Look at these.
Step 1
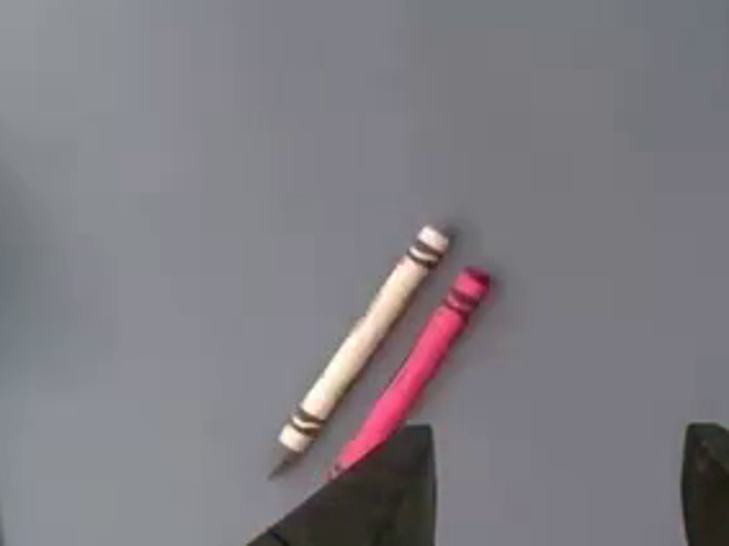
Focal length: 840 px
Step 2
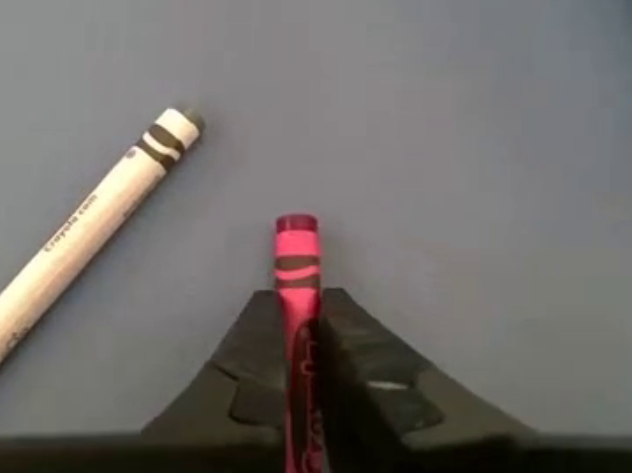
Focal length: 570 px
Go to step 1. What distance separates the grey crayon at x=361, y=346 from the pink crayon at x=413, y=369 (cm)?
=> 1.7
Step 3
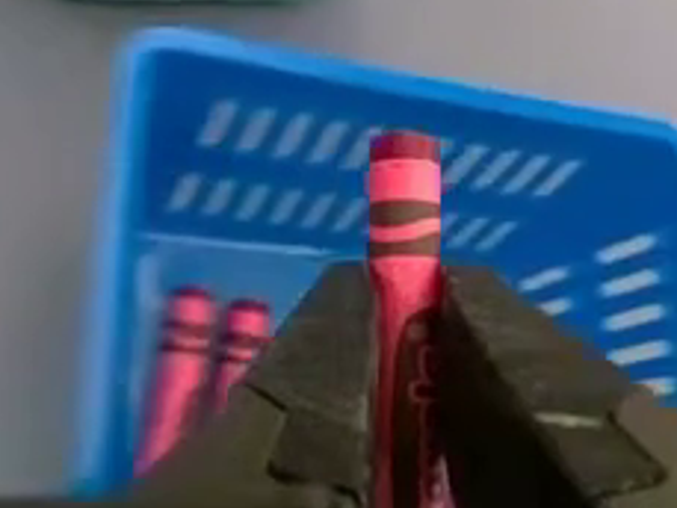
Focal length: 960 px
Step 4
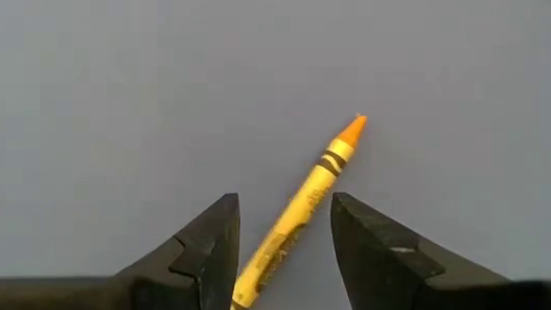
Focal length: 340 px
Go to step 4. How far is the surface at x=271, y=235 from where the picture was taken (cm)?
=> 12.0
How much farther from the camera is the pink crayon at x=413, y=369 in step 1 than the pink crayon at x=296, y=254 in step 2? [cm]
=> 13.4
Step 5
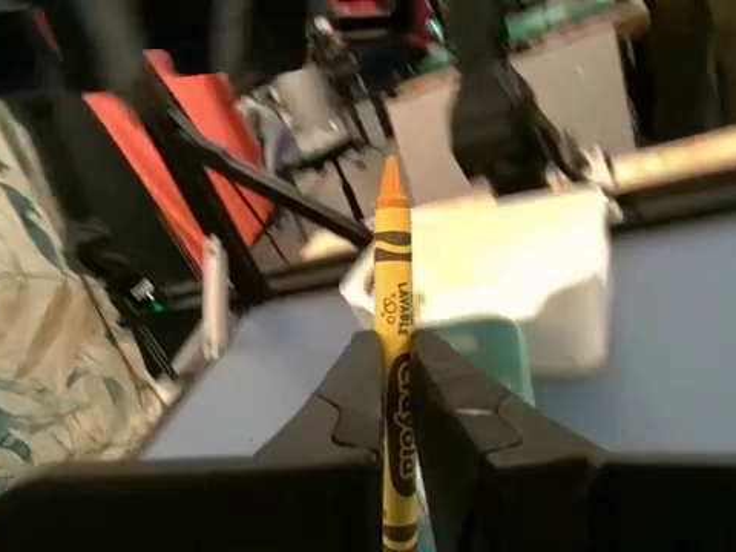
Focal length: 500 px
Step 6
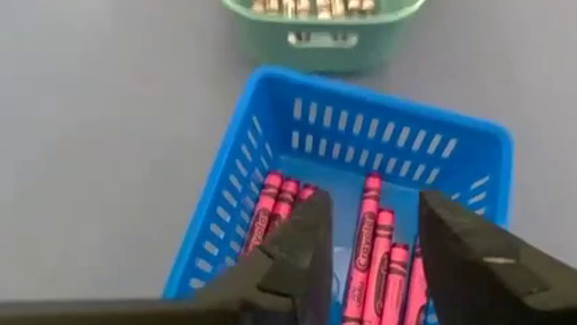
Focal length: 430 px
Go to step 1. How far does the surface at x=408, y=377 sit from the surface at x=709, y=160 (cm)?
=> 10.4
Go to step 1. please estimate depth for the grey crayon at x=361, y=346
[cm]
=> 24.5
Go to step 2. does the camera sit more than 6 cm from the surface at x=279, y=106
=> yes
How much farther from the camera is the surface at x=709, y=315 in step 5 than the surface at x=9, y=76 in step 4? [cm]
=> 23.1
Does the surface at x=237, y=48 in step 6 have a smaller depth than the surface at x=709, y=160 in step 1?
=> no
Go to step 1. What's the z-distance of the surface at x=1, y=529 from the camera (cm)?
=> 29.7
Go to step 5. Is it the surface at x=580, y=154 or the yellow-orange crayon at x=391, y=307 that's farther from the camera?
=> surface at x=580, y=154
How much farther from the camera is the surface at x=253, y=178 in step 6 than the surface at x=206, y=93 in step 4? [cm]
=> 7.3
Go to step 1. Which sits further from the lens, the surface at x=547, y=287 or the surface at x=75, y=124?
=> surface at x=75, y=124
